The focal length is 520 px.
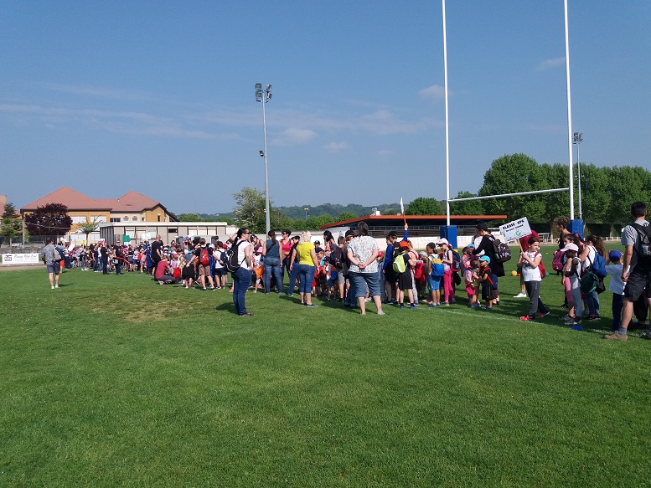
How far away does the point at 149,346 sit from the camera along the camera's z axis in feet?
25.4

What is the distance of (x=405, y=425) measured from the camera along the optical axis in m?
4.45

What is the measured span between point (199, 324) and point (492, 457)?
6.73m

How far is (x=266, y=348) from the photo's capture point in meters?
7.32

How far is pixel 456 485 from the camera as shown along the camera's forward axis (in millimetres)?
3455

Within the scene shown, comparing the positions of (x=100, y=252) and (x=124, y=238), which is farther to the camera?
(x=124, y=238)

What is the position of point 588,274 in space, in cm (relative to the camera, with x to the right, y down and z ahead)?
(447, 51, 879)

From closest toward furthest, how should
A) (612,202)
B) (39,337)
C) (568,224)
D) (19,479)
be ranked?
(19,479) → (39,337) → (568,224) → (612,202)

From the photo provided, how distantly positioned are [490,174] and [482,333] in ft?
231

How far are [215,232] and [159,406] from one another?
55.0 metres

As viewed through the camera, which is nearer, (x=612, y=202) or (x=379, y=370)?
(x=379, y=370)

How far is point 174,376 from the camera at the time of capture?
6.07 meters

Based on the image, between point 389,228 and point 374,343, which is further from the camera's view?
point 389,228

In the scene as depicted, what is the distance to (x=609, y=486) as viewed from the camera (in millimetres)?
3404

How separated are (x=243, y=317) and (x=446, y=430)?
645 centimetres

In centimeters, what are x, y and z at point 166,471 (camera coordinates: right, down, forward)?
(-115, 164, 374)

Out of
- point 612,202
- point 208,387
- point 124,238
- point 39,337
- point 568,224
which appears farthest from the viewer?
point 612,202

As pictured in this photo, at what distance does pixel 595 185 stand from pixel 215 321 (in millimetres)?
75743

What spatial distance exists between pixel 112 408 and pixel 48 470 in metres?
1.22

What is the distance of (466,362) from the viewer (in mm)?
6418

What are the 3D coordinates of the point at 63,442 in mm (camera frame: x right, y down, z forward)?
(-2163, 1638, 4286)

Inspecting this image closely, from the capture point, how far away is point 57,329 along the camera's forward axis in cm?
932

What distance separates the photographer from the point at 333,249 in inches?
517
